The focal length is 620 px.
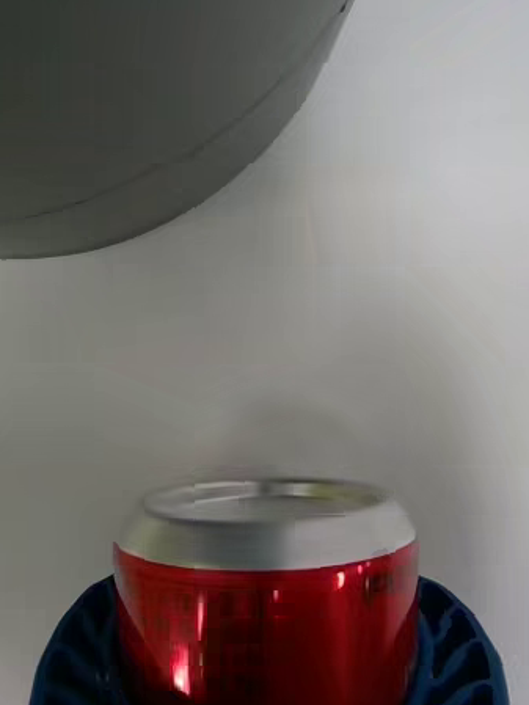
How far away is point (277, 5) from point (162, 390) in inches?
3.26

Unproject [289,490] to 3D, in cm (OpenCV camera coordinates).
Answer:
(0.6, 3.0, 13.5)

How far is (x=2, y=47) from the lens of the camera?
0.06 m

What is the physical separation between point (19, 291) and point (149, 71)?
0.08 meters

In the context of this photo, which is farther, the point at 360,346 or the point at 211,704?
the point at 360,346

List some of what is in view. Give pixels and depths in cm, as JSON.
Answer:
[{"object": "red can", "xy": [266, 630], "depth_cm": 9.1}]

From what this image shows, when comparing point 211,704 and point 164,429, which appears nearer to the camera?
point 211,704

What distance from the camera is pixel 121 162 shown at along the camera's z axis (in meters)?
0.10

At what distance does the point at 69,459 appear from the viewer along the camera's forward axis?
0.453 ft

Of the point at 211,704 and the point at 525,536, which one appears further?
the point at 525,536

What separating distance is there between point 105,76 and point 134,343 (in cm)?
7.5

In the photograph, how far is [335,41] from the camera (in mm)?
143

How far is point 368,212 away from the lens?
0.14 metres

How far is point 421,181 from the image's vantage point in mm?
144

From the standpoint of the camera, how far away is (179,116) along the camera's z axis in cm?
9.2

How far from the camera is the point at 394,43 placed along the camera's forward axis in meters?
0.15

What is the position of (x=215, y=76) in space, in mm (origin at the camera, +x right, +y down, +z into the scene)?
(-7, -39, 88)

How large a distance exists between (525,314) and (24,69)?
117 mm
